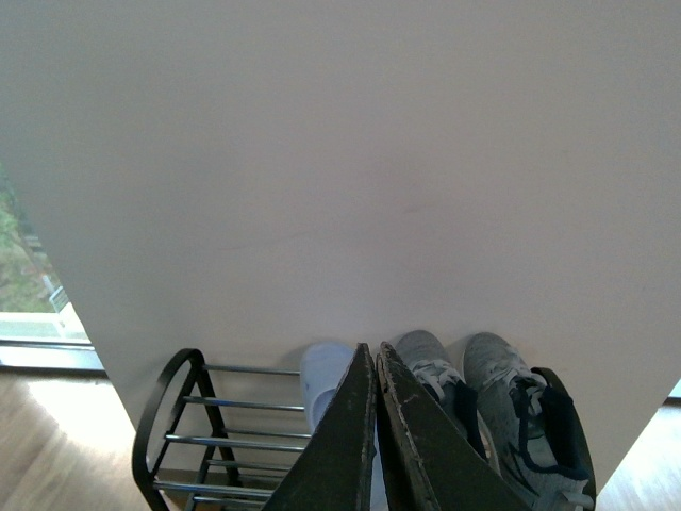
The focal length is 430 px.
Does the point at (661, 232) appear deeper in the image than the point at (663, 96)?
yes
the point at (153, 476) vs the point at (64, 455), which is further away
the point at (64, 455)
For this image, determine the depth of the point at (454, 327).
about 60.5 cm
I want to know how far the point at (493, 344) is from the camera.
about 57.1 cm
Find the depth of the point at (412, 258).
about 53.9 cm
